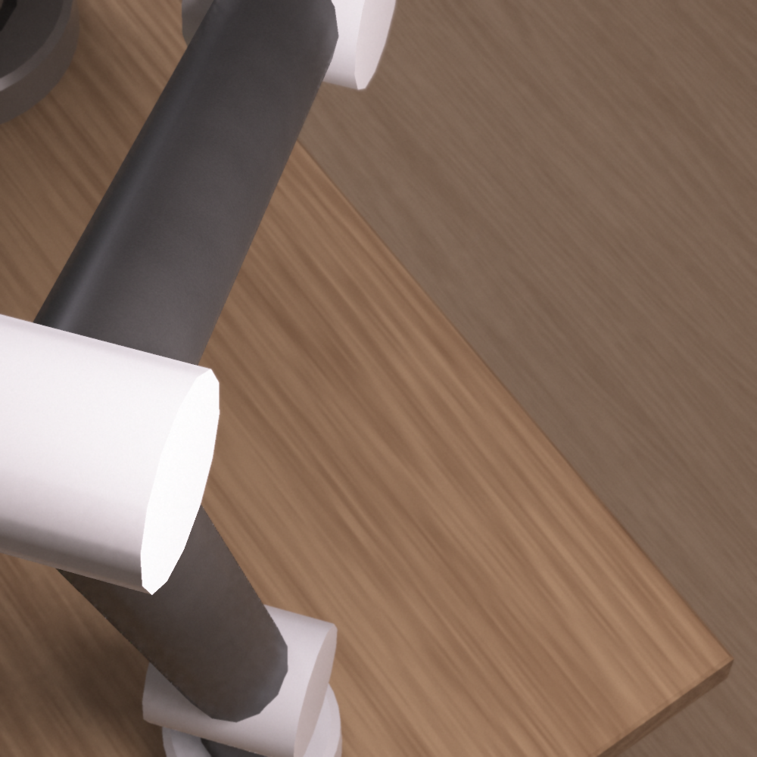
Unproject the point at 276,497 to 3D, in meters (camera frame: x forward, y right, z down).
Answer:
(1.059, -0.049, 0.058)

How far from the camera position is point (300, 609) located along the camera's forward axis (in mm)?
1032

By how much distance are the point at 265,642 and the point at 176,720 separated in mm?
102

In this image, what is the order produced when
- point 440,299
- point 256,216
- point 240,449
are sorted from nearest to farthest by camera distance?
point 256,216
point 240,449
point 440,299

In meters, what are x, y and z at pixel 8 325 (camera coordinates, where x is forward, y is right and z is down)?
(0.567, -0.096, -0.014)

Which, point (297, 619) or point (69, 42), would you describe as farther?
point (69, 42)

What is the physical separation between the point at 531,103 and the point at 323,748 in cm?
108.3

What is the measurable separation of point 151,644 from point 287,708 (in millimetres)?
169

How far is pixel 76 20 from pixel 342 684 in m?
0.400

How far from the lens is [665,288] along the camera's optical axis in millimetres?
1861

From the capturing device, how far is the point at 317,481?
3.488ft

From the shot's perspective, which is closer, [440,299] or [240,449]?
[240,449]

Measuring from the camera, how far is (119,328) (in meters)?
0.582

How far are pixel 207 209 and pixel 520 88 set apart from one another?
135.0cm

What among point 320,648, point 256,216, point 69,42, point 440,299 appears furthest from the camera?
point 440,299

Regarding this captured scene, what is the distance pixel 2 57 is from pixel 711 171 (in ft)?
3.003

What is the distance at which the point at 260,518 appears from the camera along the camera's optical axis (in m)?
1.054

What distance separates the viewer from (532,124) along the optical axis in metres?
1.942

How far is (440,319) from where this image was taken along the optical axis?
43.49 inches

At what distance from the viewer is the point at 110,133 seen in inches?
45.71

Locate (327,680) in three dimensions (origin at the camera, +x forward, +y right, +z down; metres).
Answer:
(0.933, -0.022, 0.129)

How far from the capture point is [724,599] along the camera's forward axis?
172.6 centimetres

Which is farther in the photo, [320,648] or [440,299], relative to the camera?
[440,299]
